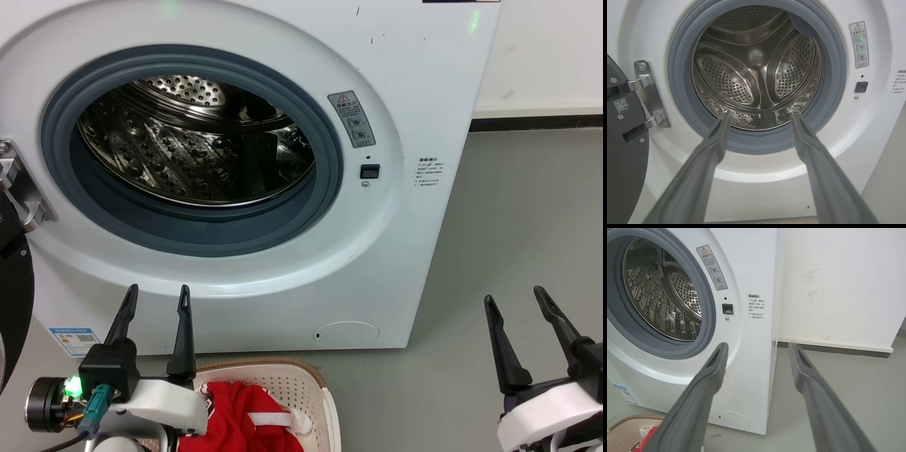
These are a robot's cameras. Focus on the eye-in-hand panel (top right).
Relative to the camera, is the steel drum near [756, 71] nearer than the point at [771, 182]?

No.

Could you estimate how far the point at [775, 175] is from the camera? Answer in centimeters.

41 centimeters.

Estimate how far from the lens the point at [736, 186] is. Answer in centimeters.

42 centimeters.

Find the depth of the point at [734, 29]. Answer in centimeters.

57 centimeters.

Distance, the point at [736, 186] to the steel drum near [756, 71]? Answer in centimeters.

45 centimeters.

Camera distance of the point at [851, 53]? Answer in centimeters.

26 centimeters.

